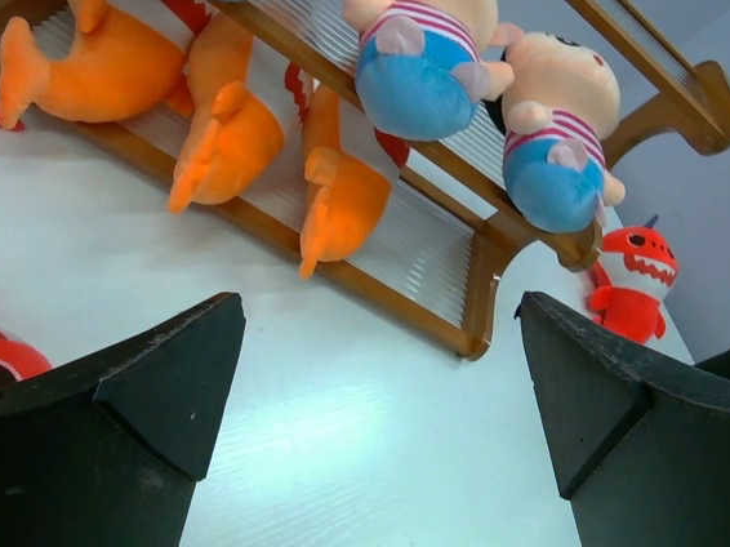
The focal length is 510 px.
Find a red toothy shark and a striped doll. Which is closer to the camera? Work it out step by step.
Red toothy shark: pixel (636, 266), depth ≈ 67.7 cm
Striped doll: pixel (556, 114), depth ≈ 38.1 cm
Compare the depths: 38.1 < 67.7
Answer: striped doll
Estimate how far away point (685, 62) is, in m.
0.429
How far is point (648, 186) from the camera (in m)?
0.927
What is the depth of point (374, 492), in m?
0.391
